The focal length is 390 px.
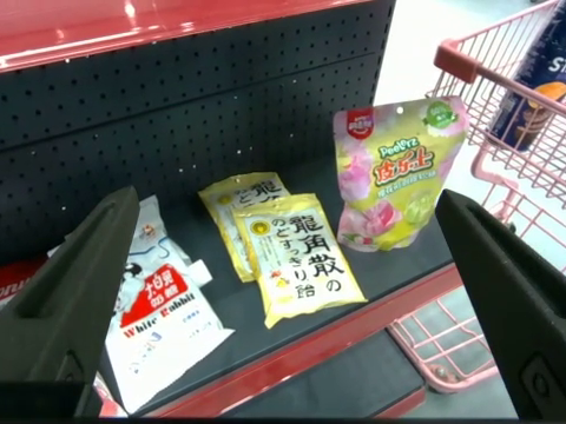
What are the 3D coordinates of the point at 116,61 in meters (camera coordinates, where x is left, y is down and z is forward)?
(0.196, -0.176, 0.443)

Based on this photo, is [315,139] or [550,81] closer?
[550,81]

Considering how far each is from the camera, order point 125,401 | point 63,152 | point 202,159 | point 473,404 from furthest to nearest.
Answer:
point 473,404, point 202,159, point 63,152, point 125,401

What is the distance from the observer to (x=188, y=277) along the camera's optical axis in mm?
472

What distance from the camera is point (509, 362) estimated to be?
96mm

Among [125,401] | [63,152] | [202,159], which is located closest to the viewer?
[125,401]

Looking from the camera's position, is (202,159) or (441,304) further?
(441,304)

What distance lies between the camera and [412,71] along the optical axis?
2277 millimetres

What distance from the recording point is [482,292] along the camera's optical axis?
0.109m

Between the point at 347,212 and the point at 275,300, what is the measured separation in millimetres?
154

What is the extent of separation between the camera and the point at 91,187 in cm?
52.0

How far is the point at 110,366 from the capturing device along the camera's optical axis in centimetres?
41.1

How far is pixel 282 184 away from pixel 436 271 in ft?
0.861

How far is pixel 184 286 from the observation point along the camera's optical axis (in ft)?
1.498

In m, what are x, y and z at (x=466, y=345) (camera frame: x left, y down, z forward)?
(-0.443, 0.325, 0.951)

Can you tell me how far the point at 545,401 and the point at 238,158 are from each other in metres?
0.565

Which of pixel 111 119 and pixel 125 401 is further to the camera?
pixel 111 119

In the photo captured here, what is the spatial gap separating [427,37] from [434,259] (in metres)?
2.473

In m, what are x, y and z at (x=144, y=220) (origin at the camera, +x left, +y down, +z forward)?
(0.186, 0.012, 0.507)

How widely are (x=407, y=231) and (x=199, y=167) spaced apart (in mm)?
320

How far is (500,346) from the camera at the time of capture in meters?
0.100

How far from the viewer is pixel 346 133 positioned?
46.4 centimetres

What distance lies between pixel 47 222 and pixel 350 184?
0.415 meters
